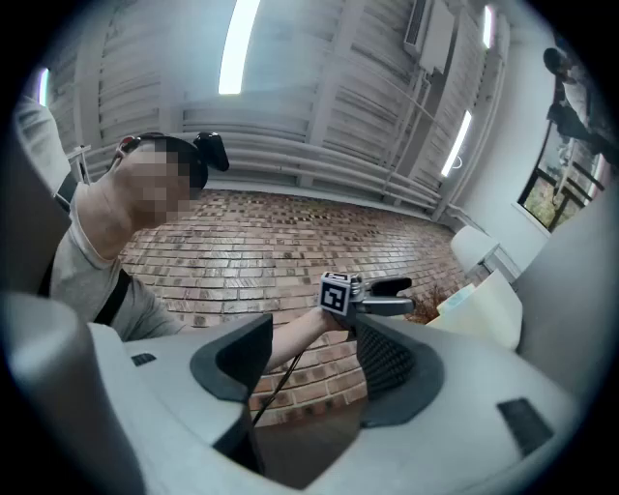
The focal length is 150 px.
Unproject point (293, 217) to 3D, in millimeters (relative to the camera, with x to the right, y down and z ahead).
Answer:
(-138, -234, 1181)

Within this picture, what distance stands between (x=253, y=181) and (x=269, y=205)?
0.589m

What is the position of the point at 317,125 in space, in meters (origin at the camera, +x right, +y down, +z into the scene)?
(0.081, -1.318, 1.331)

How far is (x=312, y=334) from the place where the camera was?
249 mm

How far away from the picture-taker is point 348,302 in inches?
9.84

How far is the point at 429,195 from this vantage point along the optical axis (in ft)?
7.253

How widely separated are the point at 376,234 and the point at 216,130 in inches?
82.00

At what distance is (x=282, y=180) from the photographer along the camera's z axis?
1696mm

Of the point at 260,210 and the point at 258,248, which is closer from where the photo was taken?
the point at 258,248

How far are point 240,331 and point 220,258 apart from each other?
0.777 metres

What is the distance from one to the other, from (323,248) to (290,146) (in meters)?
1.128

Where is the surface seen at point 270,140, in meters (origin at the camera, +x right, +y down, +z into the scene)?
(-0.391, -1.029, 1.226)

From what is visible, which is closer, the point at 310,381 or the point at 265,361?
the point at 265,361

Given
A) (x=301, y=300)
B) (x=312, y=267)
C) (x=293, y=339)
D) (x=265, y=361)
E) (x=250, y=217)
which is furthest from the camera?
(x=250, y=217)

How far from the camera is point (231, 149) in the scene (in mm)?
1168

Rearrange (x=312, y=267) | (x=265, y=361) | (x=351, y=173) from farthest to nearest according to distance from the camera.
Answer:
1. (x=351, y=173)
2. (x=312, y=267)
3. (x=265, y=361)

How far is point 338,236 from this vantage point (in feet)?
3.707

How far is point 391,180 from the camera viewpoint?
1.845 m

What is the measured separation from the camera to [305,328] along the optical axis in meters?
0.251

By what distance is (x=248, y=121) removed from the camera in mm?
1262

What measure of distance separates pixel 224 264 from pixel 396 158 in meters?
2.553

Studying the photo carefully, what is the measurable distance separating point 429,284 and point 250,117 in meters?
2.391

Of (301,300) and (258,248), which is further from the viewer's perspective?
(258,248)
